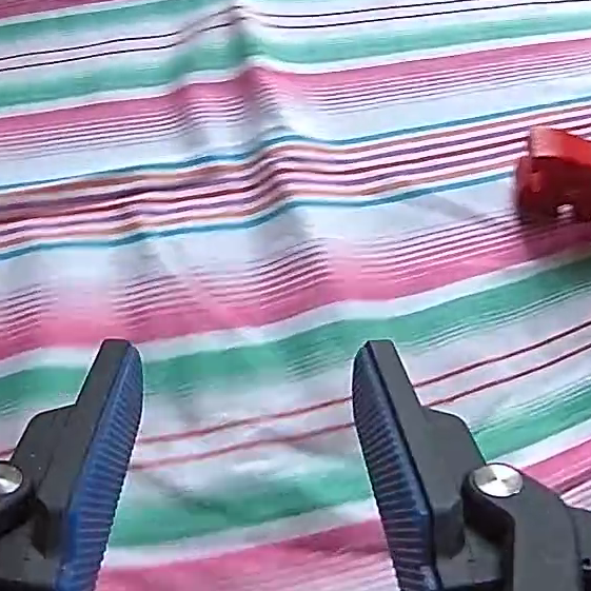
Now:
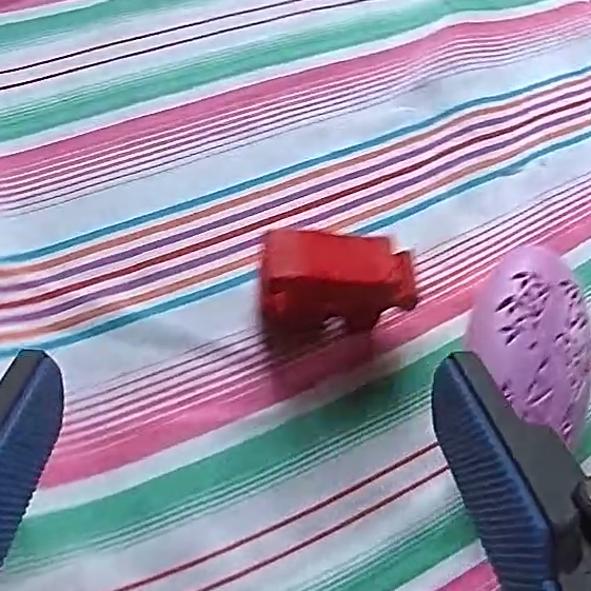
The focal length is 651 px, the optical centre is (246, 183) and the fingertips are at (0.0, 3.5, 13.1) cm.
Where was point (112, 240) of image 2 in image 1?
[403, 139]
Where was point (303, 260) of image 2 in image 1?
[558, 147]
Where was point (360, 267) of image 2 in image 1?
out of view
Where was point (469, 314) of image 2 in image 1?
out of view
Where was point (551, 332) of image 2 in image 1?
out of view
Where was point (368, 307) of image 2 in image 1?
out of view
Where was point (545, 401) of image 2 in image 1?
out of view
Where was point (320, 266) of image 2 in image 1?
[570, 153]
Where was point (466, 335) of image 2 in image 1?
out of view
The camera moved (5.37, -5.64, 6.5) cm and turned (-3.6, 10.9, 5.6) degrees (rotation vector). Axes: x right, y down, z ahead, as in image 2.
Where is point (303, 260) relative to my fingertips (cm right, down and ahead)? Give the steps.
Same point in image 1: (558, 147)
Lens distortion: large, but it has little effect on this depth
Corrected for the turn = (558, 147) rotated by (3.6, -10.9, -5.6) degrees = (412, 87)
Disparity in y = 87 − 260 = -173 px
Pixels from centre = 87 − 183 = -96 px
Depth = (focal length × move down − pixels from centre × move ahead) / disparity = (651 × (-5.64) − (-96) × 6.5) / (-173) = (-3671.64 − (-624)) / (-173) = -3047.64 / (-173) = 17.6 cm
Right of the camera = (x − centre x) × depth / focal length = (303 − 246) × 17.6 / 651 = 1.5 cm
Down from the camera = (y − centre y) × depth / focal length = (260 − 183) × 17.6 / 651 = 2.1 cm
Offset = (right, down, depth) − fingertips = (1.5, 2.1, 17.6) − (0.0, 3.5, 13.1) = (1.5, -1.4, 4.5) cm
Between the fingers? no
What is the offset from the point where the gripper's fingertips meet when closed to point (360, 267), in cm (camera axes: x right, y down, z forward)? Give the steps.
Same point in image 1: out of view, so can't triangulate
Estimated depth ≈ 17.2 cm
Right of the camera = (x − centre x) × depth / focal length = (360 − 246) × 17.2 / 651 = 3.0 cm
Down from the camera = (y − centre y) × depth / focal length = (267 − 183) × 17.2 / 651 = 2.2 cm
Offset = (right, down, depth) − fingertips = (3.0, 2.2, 17.2) − (0.0, 3.5, 13.1) = (3.0, -1.3, 4.1) cm
Between the fingers? no
